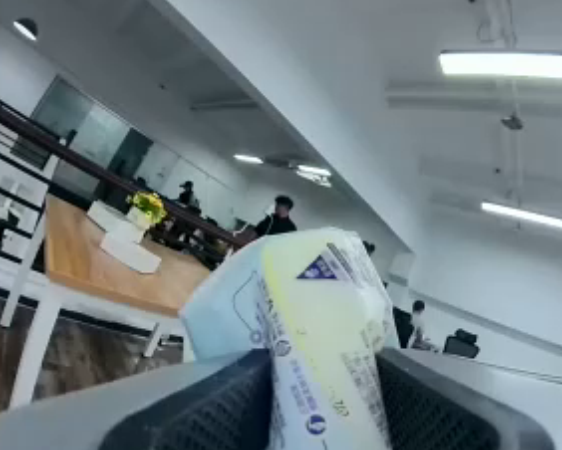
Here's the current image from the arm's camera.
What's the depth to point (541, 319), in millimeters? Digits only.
3658
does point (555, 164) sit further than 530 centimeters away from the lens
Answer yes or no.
No
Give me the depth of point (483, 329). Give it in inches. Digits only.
165.8
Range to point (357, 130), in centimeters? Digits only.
341.7
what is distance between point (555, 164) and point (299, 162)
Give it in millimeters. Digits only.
4689
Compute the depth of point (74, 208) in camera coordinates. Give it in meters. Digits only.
1.465
